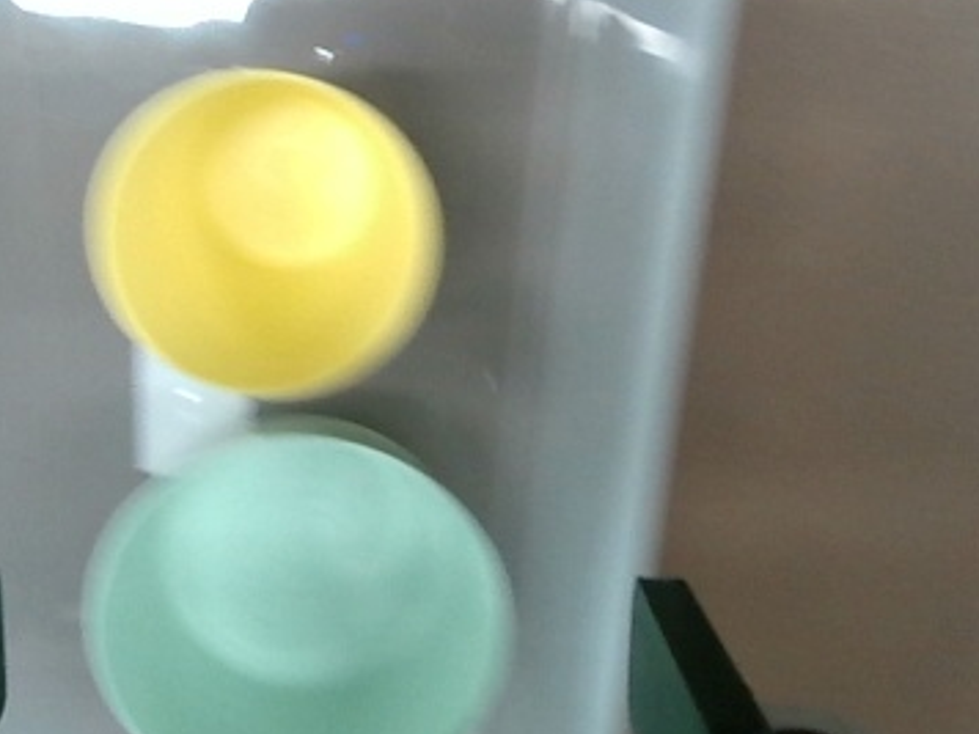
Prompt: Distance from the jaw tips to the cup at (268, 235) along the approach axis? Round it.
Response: roughly 6 inches

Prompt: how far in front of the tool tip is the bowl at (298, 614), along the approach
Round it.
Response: roughly 7 inches

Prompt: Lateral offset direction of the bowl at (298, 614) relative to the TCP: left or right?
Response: left

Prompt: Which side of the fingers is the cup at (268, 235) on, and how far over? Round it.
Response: left by 1 inch

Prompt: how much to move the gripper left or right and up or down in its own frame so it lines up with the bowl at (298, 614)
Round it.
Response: left by 1 inch and down by 3 inches

